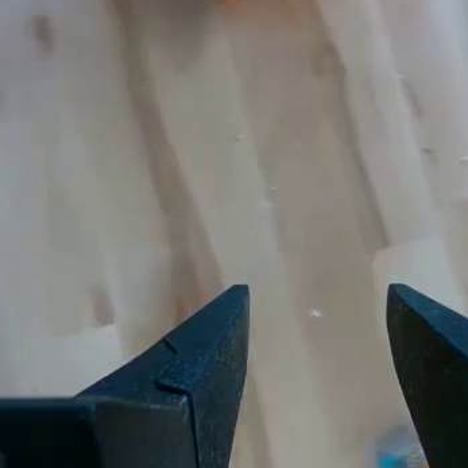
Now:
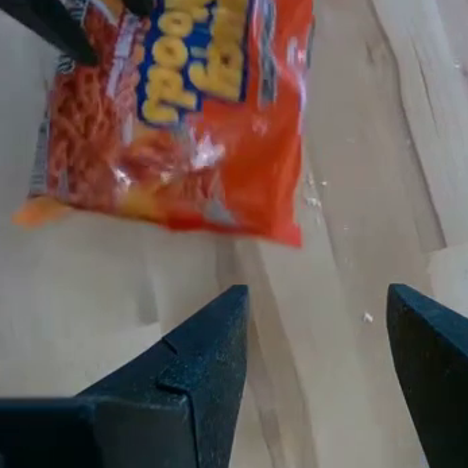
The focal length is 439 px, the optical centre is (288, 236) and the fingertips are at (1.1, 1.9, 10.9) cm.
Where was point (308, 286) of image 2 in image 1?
[259, 284]
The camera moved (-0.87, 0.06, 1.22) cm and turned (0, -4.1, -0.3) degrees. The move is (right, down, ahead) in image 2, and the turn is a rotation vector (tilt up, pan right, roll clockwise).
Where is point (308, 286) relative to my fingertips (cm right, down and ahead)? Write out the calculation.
In image 1: (259, 284)
Lens distortion: small
Corrected for the turn = (259, 284) rotated by (0, 4.1, 0.3) degrees = (290, 284)
Parallax in x = 290 - 308 = -18 px
Pixels from centre = 290 - 288 = 2 px
Depth = (focal length × move right - pixels from centre × move ahead) / parallax = (439 × (-0.87) - 2 × 1.22) / (-18) = (-381.93 - 2.44) / (-18) = -384.37 / (-18) = 21.4 cm
Right of the camera = (x - centre x) × depth / focal length = (308 - 288) × 21.4 / 439 = 1.0 cm
Down from the camera = (y - centre y) × depth / focal length = (286 - 236) × 21.4 / 439 = 2.4 cm
From the fingertips = (right, down, depth) - fingertips = (1.0, 2.4, 21.4) - (1.1, 1.9, 10.9) = (-0.1, 0.5, 10.5) cm
Between the fingers? no
